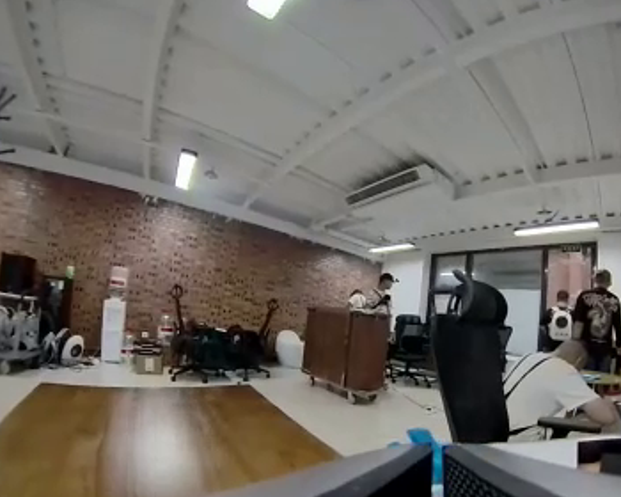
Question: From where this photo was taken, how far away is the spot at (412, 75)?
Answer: Roughly 184.9 cm from the viewpoint.

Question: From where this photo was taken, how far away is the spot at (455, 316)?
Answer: 62.9 cm or so.

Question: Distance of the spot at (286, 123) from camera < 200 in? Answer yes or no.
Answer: yes

